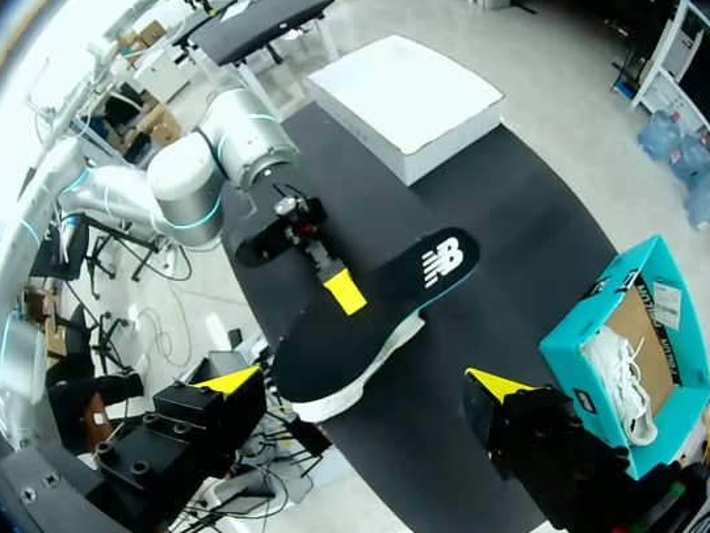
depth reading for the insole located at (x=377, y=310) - 26.6 centimetres
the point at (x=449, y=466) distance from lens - 39.2 centimetres
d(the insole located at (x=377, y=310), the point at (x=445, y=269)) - 8.0 centimetres
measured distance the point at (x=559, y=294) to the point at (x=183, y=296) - 187.8 centimetres
